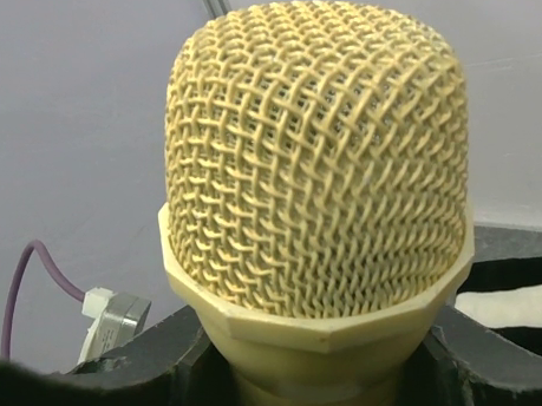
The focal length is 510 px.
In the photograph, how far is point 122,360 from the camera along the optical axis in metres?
0.078

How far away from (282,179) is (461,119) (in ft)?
0.089

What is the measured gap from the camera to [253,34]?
0.071 meters

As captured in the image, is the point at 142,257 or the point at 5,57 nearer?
the point at 5,57

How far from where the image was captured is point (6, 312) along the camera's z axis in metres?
0.747

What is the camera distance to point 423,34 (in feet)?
0.229

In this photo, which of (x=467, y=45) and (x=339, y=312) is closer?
(x=339, y=312)

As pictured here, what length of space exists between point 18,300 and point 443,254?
0.794 m

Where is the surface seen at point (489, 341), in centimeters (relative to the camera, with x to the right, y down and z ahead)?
(3.7, 2.4, 8.3)

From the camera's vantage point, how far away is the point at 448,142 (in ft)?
0.223

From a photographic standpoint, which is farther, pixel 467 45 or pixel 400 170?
pixel 467 45

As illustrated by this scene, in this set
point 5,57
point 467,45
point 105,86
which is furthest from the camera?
point 105,86

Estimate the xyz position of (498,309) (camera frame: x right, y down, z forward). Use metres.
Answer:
(0.252, 0.118, 0.538)

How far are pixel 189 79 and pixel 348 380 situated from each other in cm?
5.1

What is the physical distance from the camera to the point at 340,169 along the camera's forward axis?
2.47 inches

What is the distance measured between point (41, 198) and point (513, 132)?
2.196 feet

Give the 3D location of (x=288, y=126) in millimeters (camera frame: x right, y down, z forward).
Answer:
(2, -9, 63)

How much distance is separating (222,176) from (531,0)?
0.621m

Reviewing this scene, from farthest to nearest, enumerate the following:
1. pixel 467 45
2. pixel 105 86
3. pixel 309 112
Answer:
1. pixel 105 86
2. pixel 467 45
3. pixel 309 112

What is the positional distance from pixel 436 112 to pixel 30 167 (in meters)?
0.784

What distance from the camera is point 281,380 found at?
0.261ft

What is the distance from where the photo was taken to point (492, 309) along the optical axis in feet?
1.778

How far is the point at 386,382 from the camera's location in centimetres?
8.7
